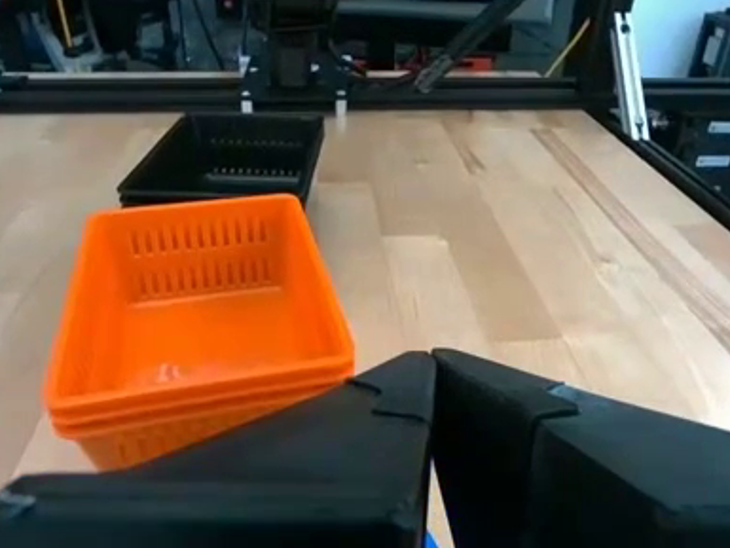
<question>camera to point 450,109 distance pls
[inches] Answer in JSON.</question>
<answer>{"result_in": 31}</answer>
<question>What depth does the camera see point 347,304 at, in inches? Answer in JSON.</question>
<answer>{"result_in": 16}</answer>
<question>Work out how far point 675,222 is from the camera's viewpoint. [inches] Answer in JSON.</question>
<answer>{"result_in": 20}</answer>
<question>Which one is closer up, point 664,237 or point 27,48? Answer in JSON.</question>
<answer>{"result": "point 664,237"}</answer>
<question>what depth is point 571,357 at
[inches] Answer in JSON.</question>
<answer>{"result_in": 14}</answer>
<question>Is point 143,511 out past 2 in from the camera? Answer in JSON.</question>
<answer>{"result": false}</answer>
